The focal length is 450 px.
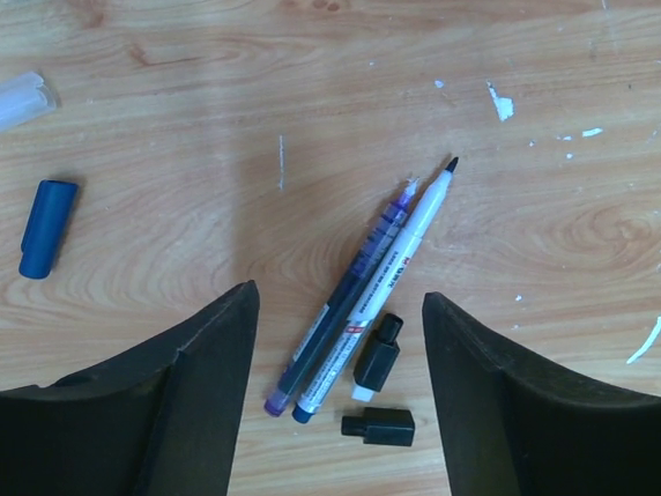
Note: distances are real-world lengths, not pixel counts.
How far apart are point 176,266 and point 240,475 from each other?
0.110 metres

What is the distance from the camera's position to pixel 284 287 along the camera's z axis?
0.650 feet

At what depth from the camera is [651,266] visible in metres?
0.206

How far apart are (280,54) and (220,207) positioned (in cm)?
6.5

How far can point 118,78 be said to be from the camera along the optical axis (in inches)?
6.77

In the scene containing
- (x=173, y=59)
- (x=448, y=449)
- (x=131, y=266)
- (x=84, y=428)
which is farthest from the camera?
(x=131, y=266)

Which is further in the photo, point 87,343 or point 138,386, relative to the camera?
point 87,343

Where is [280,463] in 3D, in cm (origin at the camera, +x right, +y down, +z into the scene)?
(-2.5, 10.5, 22.2)

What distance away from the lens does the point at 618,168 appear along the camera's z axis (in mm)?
192

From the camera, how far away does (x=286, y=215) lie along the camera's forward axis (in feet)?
0.623

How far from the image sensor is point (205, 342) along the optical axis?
0.098 m

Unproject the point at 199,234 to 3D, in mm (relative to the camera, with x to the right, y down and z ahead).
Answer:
(-55, -6, 190)

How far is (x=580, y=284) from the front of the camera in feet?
0.677

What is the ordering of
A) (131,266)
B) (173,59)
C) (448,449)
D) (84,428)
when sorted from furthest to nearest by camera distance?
1. (131,266)
2. (173,59)
3. (448,449)
4. (84,428)

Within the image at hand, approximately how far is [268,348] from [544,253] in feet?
0.433

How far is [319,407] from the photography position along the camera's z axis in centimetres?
20.6

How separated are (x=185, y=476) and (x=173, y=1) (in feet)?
0.524

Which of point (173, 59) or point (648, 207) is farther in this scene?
point (648, 207)

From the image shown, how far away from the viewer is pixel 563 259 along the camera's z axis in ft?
0.664

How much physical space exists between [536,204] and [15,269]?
0.734ft

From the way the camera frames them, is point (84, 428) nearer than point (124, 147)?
Yes

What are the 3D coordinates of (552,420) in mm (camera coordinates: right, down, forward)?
(27, 21, 54)

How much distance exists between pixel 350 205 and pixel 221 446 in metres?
0.109
